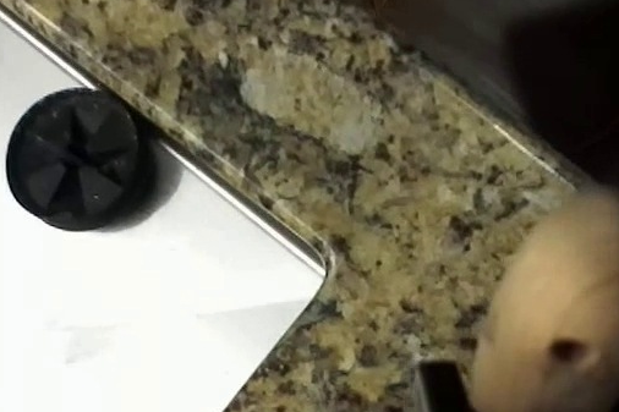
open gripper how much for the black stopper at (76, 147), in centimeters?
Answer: 8.3 centimeters wide.
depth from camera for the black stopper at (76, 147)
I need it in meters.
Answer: Close to 0.519 meters.
